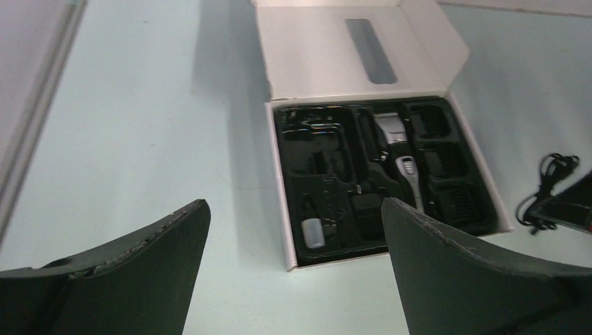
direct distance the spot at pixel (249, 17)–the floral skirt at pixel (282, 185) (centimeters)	No floral skirt in view
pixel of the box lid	(314, 56)
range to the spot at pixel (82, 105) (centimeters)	41.5
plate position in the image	Plate not found
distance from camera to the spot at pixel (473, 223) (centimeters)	36.3
